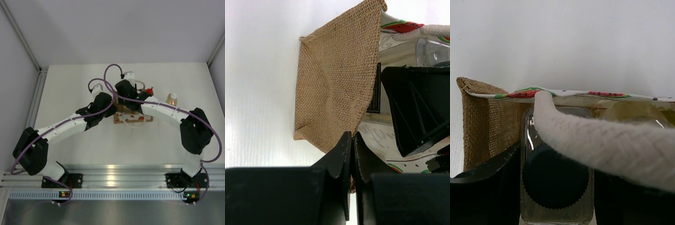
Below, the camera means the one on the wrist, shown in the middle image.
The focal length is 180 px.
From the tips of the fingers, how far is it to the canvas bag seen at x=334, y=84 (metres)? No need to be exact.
0.06
